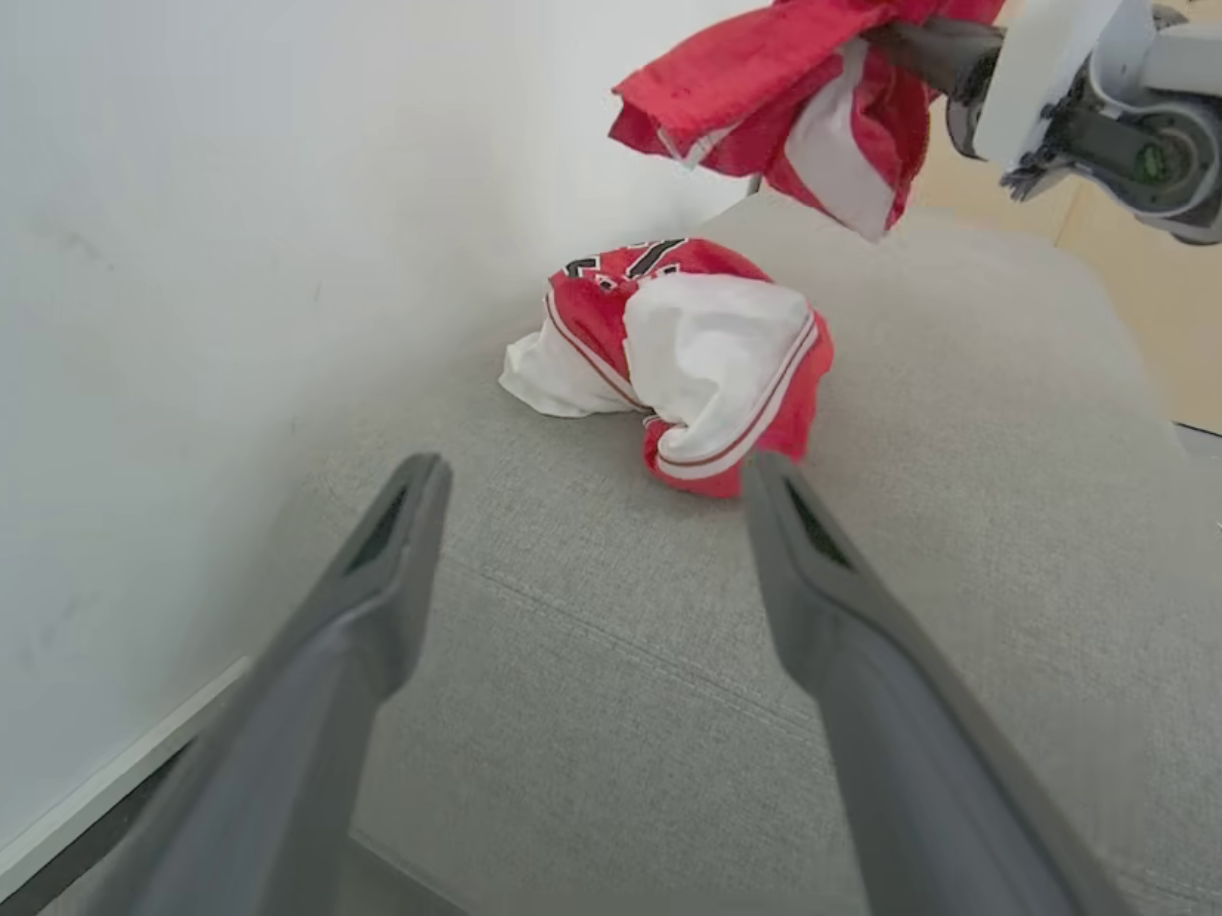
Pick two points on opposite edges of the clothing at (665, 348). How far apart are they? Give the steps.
True size ≈ 16.1 cm
Edges: (549, 283), (808, 427)
Size in pixels = sqrt((808 - 549)^2 + (427 - 283)^2) = 296 px
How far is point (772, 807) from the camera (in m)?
0.29
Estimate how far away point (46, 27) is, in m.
0.32
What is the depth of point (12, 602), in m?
0.40
